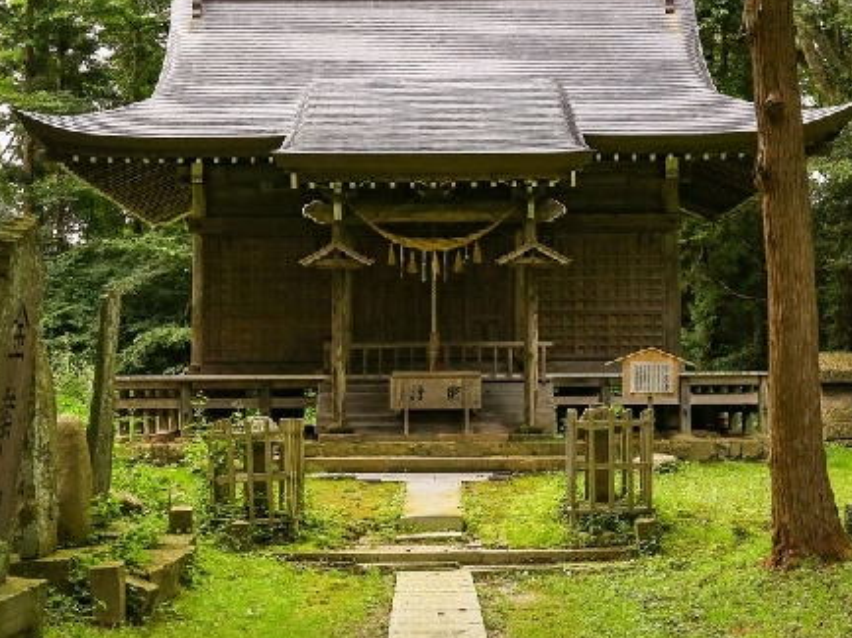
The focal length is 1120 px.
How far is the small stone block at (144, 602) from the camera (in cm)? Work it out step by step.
Endpoints: (136, 575), (136, 623)
True size ≈ 31.1 cm
Size in the image = 623 - 575 = 48 px
Distance from the camera = focal length × true size / size in the image = 1120 × 31.1 / 48 = 725.7 cm
